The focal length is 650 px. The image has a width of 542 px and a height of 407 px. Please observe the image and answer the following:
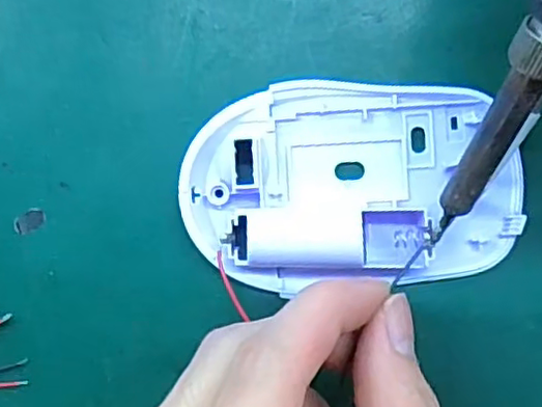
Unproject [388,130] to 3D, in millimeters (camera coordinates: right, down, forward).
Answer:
(35, -22, 196)

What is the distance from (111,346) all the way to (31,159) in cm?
6.3

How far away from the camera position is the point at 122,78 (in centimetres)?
19.9

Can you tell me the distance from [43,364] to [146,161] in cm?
7.0

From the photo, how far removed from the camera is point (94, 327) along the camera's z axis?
7.85 inches

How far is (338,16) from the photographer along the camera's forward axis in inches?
7.85

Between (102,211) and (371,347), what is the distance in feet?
0.298

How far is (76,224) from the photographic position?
0.199 meters

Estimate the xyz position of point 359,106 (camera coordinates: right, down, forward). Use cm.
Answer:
(2.6, -2.9, 19.6)

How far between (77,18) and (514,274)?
153 millimetres

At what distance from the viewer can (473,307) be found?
0.197 metres

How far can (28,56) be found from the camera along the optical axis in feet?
0.655

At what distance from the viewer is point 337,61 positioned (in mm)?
199

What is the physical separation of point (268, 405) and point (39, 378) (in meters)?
0.094

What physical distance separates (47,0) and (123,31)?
2.6cm

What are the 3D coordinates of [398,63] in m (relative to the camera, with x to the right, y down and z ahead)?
(0.038, -0.041, 0.196)

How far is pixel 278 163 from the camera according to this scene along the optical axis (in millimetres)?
196

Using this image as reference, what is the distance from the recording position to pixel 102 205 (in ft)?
0.654
